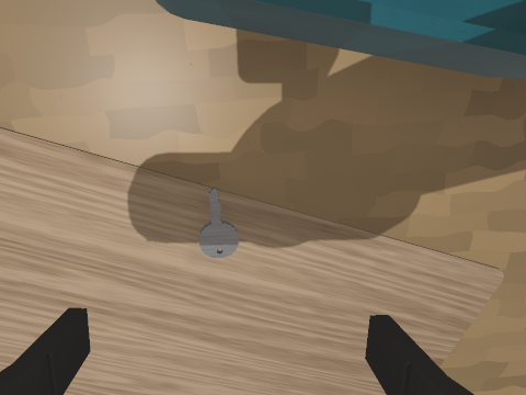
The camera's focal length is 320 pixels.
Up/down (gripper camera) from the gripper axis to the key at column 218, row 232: up
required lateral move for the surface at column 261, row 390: right
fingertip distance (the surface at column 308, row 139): 12.1cm
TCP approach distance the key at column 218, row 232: 8.8cm
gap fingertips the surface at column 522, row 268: 24.3cm
